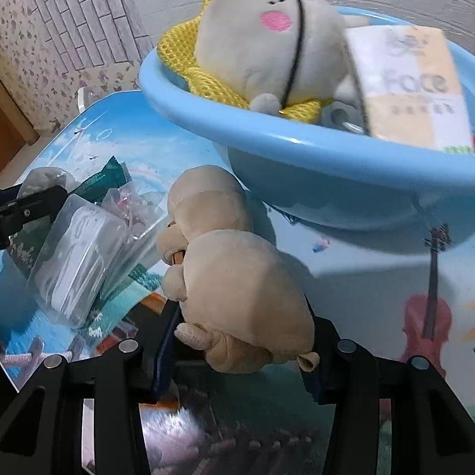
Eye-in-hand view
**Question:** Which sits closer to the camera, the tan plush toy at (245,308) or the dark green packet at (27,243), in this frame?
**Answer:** The tan plush toy

